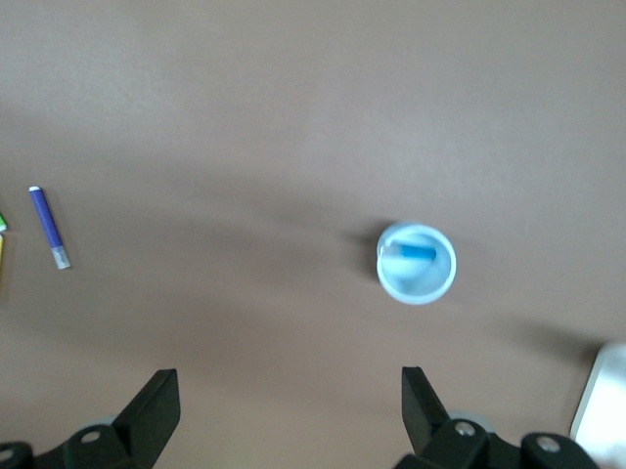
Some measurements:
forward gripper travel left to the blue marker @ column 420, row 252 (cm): 35
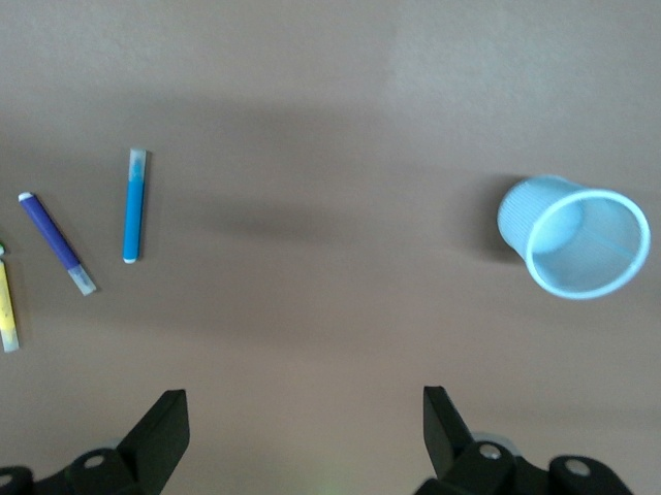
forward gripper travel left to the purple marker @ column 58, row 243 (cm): 31
